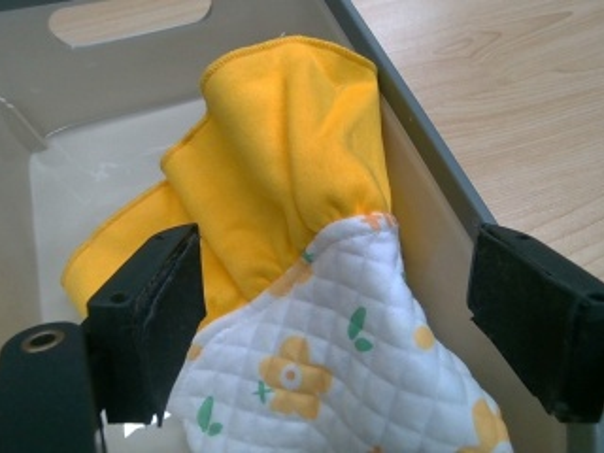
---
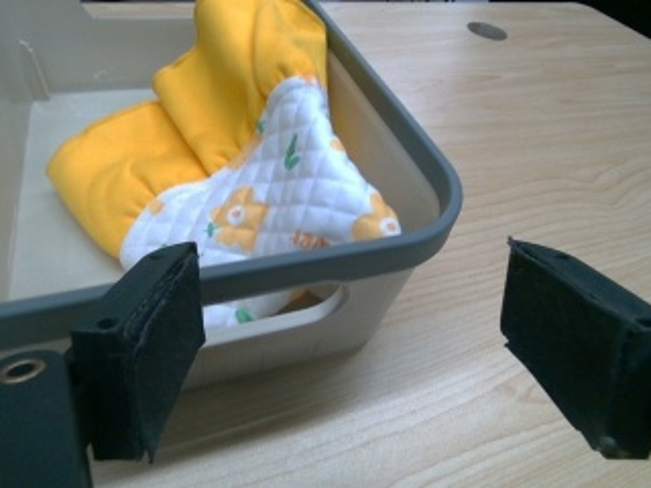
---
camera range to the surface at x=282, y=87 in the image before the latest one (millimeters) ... 150
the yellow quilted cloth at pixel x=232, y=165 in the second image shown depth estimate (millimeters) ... 218
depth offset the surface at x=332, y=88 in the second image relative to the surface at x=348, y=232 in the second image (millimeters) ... 84
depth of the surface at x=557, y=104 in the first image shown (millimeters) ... 287
